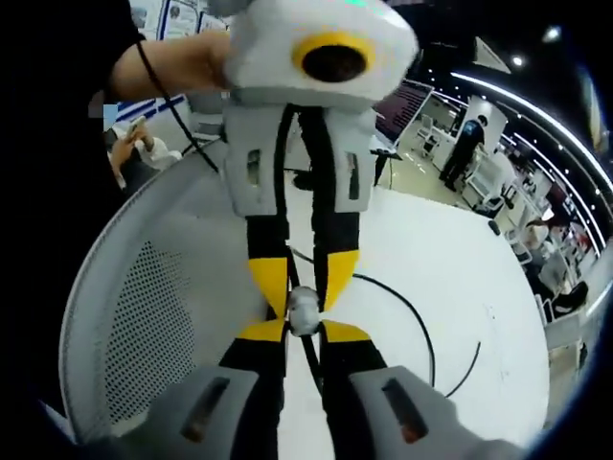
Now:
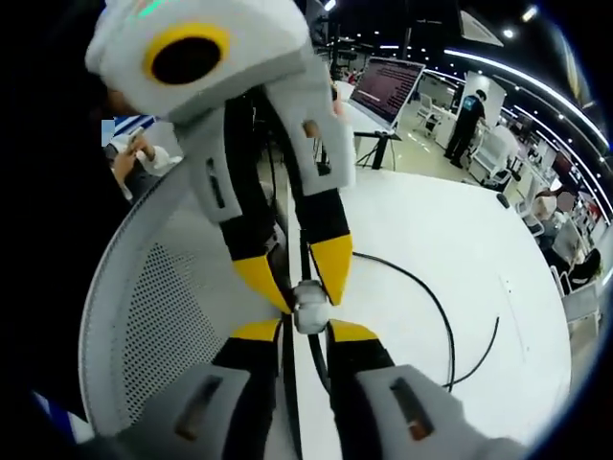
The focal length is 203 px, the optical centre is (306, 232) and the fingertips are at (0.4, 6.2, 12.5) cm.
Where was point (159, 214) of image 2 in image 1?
[157, 207]
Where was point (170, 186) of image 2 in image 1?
[173, 179]
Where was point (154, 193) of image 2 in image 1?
[156, 183]
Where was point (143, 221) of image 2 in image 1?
[140, 213]
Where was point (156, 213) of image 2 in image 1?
[154, 206]
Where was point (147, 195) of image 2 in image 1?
[148, 184]
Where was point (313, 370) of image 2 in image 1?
[306, 371]
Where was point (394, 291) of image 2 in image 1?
[378, 307]
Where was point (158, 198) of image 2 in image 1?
[160, 190]
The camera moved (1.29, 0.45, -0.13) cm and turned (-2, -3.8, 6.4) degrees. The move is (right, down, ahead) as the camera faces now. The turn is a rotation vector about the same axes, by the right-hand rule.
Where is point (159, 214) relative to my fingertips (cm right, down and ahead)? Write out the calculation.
In image 1: (157, 207)
Lens distortion: too large to triangulate
Depth ≈ 16.2 cm
Right of the camera ≈ -14.6 cm
Down from the camera ≈ -1.8 cm
From the fingertips = (right, down, depth) − fingertips = (-14.6, -1.8, 16.2) − (0.4, 6.2, 12.5) = (-15.0, -8.0, 3.7) cm
Is that point where the fingertips would close? no
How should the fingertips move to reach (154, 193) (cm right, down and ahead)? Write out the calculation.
In image 1: (156, 183)
Lens distortion: too large to triangulate
Depth ≈ 15.1 cm
Right of the camera ≈ -14.5 cm
Down from the camera ≈ -3.8 cm
From the fingertips = (right, down, depth) − fingertips = (-14.5, -3.8, 15.1) − (0.4, 6.2, 12.5) = (-14.9, -10.0, 2.6) cm
Is that point where the fingertips would close? no
